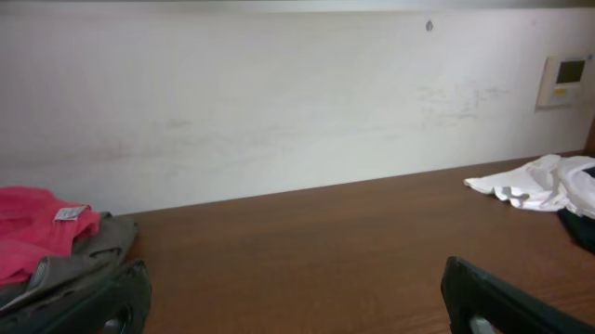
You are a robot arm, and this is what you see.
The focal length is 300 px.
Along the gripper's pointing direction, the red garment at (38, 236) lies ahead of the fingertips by 7.9 in.
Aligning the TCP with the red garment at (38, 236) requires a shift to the left.
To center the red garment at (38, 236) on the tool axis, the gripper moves 11.7 in left and 5.8 in down.
